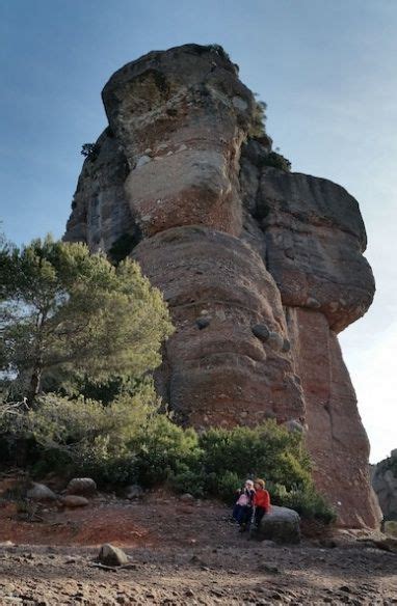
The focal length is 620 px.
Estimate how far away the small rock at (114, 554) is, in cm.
685.5
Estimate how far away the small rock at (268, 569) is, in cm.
757.0
